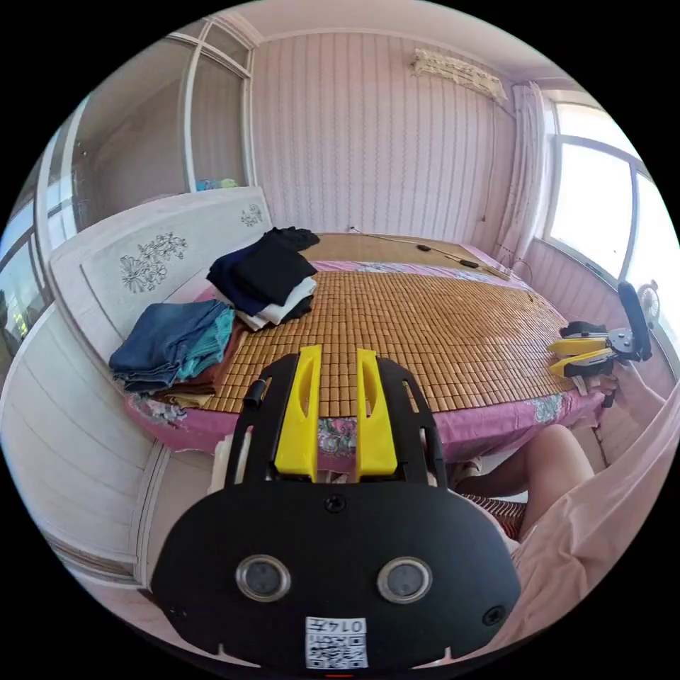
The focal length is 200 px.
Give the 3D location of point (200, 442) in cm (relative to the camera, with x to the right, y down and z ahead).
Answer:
(-44.0, 29.8, 49.1)

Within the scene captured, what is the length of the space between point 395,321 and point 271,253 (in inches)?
20.05

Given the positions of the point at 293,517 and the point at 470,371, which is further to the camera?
the point at 470,371

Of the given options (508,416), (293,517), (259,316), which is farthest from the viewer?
(259,316)

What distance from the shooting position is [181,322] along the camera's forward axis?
0.434 meters

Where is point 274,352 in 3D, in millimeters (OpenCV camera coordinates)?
(-203, 17, 595)

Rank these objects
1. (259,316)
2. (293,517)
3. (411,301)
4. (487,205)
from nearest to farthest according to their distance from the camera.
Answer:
1. (293,517)
2. (259,316)
3. (411,301)
4. (487,205)

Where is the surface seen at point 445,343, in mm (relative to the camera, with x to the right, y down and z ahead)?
(358, -10, 628)

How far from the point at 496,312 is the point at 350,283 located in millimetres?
747

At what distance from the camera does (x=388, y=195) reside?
161.4 cm

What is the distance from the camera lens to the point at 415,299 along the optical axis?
84.5cm

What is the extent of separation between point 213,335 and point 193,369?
9.9 centimetres

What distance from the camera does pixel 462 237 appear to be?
1823mm

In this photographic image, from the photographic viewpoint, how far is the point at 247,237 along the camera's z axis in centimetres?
136.2

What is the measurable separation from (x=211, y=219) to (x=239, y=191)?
51.6 centimetres

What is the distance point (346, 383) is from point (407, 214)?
2022 mm

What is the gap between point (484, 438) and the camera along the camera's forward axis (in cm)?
42.1

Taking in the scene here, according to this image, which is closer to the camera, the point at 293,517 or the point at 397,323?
the point at 293,517

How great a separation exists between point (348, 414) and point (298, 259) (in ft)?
1.839

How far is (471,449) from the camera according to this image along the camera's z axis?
46.5cm

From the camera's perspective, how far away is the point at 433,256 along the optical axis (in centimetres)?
137.2

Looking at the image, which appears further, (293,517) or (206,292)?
(206,292)

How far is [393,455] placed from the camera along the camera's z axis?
0.064 m
